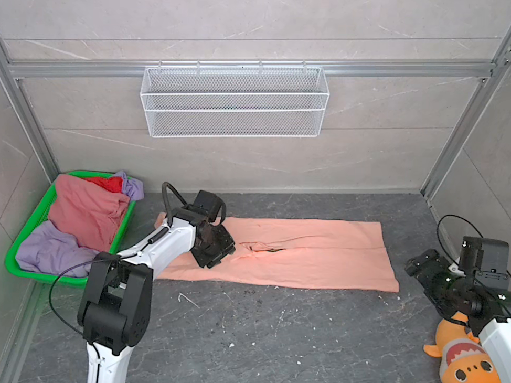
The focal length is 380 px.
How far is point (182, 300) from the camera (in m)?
0.988
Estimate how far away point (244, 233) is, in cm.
111.9
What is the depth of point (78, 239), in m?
1.051
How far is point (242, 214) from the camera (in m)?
1.179
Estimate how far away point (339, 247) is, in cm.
108.8
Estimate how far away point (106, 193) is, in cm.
106.2
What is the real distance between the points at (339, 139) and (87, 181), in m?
0.731
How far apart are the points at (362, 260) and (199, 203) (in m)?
0.516
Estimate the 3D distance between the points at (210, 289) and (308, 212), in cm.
40.4
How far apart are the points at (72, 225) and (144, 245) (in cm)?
52.0
